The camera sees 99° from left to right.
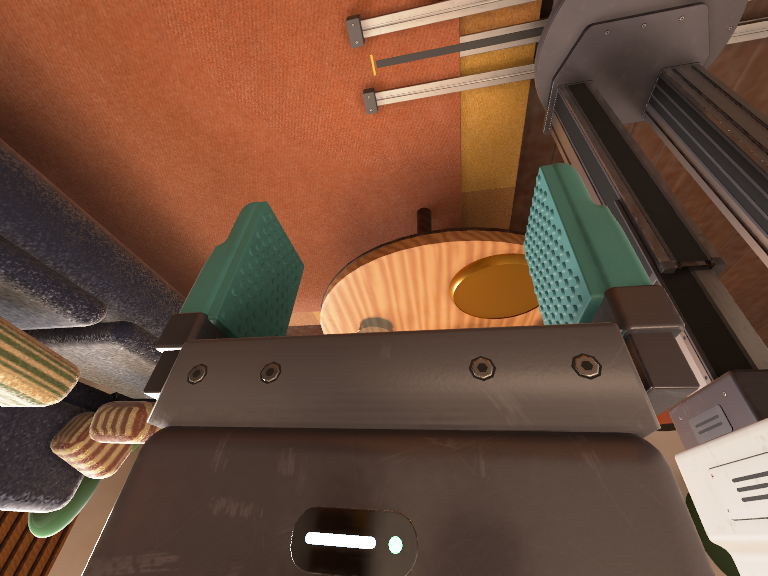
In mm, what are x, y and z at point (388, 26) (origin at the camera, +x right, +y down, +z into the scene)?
(13, -770, 968)

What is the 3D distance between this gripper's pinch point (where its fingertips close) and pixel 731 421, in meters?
0.489

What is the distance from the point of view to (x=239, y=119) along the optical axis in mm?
1232

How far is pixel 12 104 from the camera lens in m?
1.239

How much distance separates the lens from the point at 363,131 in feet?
4.067

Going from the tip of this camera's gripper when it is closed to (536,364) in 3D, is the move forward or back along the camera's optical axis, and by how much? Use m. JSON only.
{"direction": "back", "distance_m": 0.069}

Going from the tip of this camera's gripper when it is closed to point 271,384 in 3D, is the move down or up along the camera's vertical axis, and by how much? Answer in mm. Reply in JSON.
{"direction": "down", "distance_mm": 45}

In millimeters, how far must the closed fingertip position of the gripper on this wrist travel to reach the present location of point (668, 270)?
562

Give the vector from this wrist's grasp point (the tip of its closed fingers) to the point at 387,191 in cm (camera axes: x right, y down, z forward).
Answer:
(0.9, -40.1, 132.2)

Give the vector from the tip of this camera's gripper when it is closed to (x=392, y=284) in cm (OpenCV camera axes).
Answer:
(2.4, 1.2, 106.7)

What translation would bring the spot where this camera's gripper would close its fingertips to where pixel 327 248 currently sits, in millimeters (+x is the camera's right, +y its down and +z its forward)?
(-311, -188, 1642)

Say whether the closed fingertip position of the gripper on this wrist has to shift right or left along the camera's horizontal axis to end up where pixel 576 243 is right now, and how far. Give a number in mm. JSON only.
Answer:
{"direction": "right", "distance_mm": 42}

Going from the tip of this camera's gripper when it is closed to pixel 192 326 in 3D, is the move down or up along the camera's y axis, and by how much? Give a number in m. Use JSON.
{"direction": "down", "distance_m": 0.035}

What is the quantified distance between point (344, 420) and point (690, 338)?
1.854 ft

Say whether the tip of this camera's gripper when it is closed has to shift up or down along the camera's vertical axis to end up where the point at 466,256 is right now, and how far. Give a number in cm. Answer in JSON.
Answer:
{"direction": "up", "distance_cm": 7.6}

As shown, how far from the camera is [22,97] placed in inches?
47.84

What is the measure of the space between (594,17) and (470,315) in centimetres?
90.9

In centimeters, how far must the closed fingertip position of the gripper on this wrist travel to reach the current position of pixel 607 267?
7.2

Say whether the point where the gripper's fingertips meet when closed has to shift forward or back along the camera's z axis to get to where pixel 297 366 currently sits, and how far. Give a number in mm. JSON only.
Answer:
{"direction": "back", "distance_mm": 60}

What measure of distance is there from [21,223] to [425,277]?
50.32 inches
